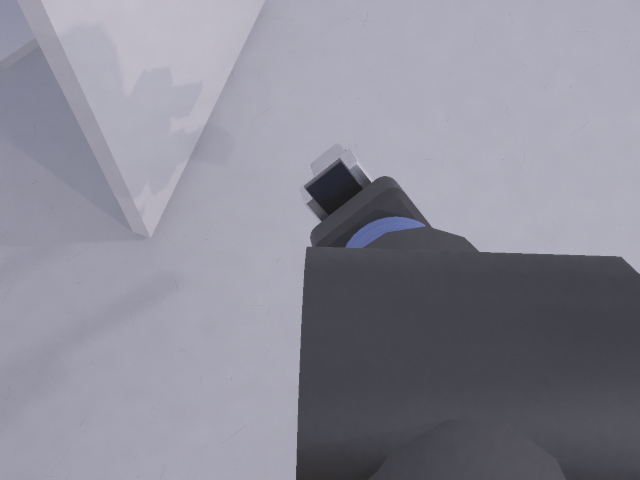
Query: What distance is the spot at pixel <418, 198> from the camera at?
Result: 63.6 centimeters.
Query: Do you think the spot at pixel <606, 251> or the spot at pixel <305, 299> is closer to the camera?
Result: It's the spot at pixel <305, 299>.
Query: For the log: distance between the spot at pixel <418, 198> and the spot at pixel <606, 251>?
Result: Just about 14.1 centimeters.
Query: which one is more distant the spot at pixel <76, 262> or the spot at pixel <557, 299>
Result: The spot at pixel <76, 262> sits farther back.
